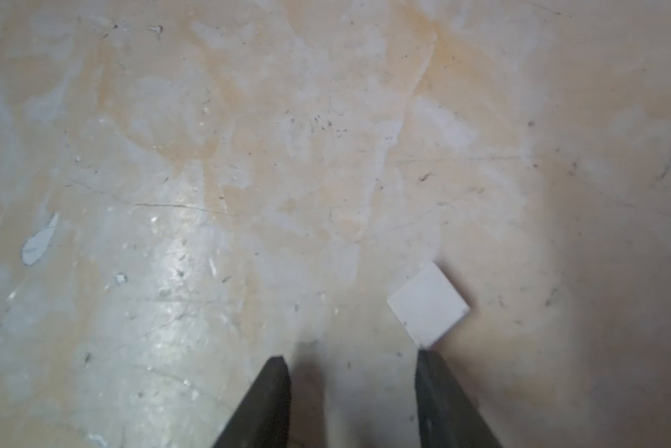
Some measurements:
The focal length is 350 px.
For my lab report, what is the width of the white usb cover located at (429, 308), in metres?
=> 0.018 metres
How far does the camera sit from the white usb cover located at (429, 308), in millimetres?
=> 105 millimetres
